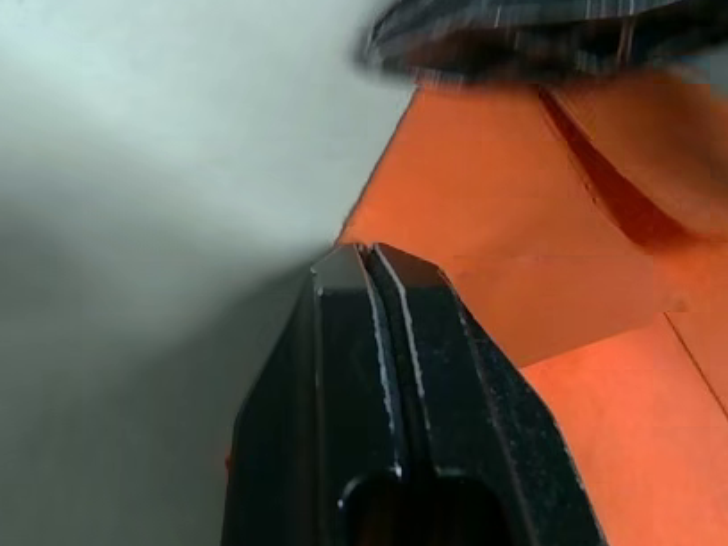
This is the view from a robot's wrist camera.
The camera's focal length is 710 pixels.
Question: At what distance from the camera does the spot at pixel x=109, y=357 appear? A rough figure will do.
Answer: ~9 cm.

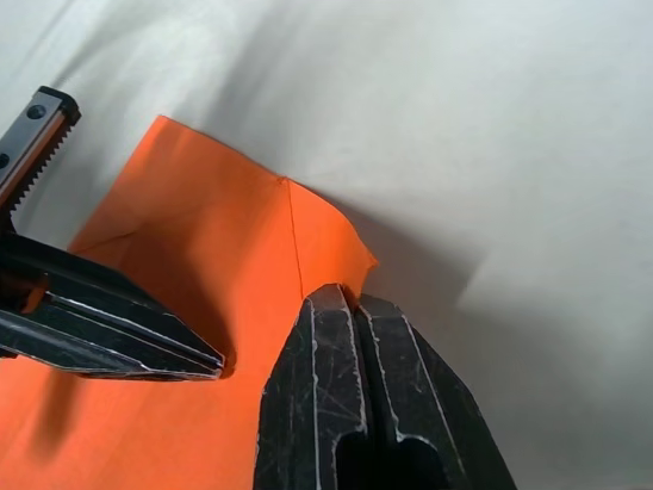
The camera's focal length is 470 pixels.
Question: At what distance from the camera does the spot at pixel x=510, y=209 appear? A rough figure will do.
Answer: ~11 cm.

